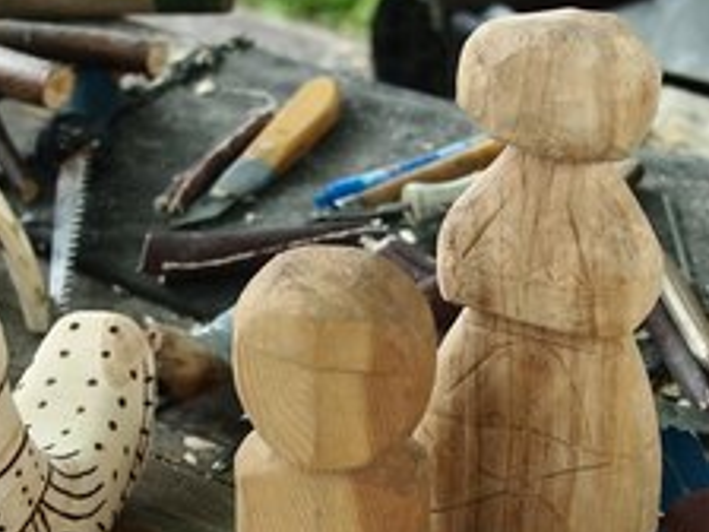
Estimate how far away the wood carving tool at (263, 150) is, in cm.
65.8
